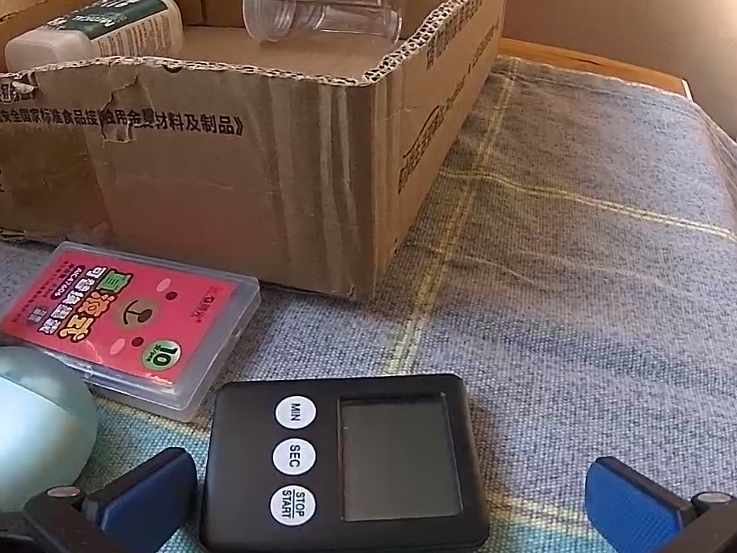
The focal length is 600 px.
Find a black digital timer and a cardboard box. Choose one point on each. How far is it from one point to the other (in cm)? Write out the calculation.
Black digital timer: at (334, 466), depth ≈ 14.6 cm
Cardboard box: at (289, 164), depth ≈ 15.9 cm
Gap across the image ≈ 8.0 cm
Depth gap = 15.9 − 14.6 = 1.3 cm
Total distance = √(gap across the image² + depth gap²) = √(8.0² + 1.3²) = 8.1 cm
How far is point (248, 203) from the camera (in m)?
0.17
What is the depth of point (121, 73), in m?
0.15
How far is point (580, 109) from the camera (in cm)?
32.1
